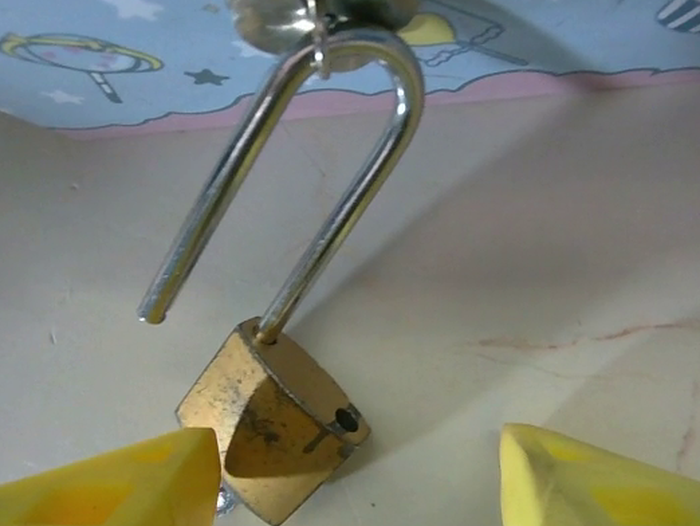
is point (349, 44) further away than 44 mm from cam yes
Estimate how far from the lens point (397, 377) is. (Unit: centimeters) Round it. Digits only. 10
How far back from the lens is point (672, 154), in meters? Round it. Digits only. 0.09
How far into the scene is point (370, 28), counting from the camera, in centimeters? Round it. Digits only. 6
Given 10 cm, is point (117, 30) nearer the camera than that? yes
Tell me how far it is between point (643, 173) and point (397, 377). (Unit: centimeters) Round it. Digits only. 6
